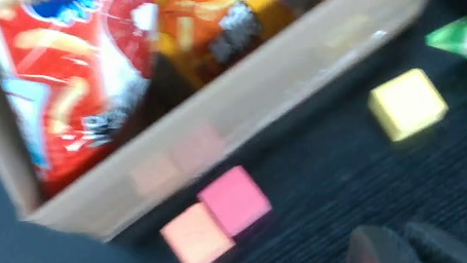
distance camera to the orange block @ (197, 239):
19 inches
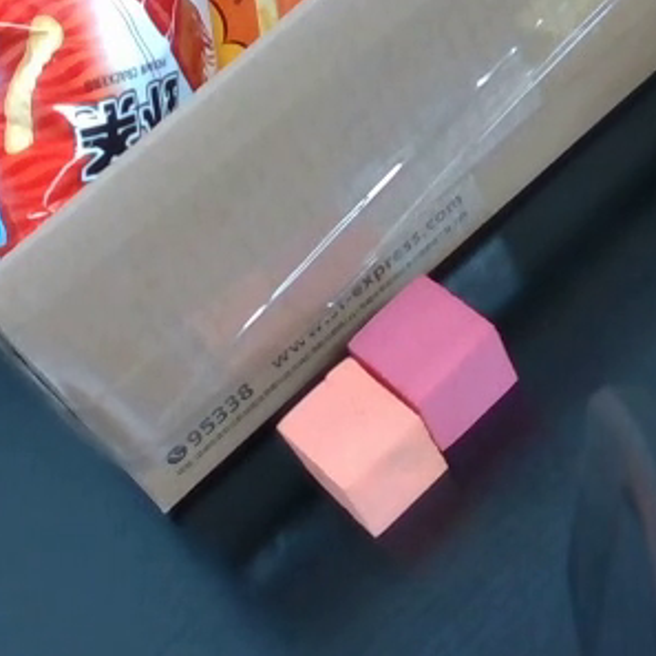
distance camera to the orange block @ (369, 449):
17 inches
